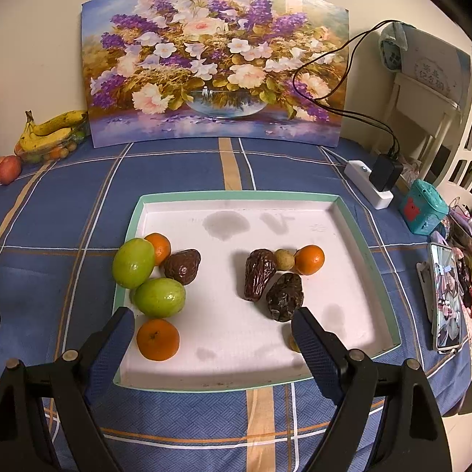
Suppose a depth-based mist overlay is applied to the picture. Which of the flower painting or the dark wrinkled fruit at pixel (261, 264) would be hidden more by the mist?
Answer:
The flower painting.
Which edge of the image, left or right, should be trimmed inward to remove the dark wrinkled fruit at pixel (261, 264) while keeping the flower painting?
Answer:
Right.
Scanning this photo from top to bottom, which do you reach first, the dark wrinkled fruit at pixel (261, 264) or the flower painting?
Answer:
The flower painting.
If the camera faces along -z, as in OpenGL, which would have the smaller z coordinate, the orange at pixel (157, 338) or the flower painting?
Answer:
The flower painting.
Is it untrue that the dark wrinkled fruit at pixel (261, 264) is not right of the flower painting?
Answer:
Yes.
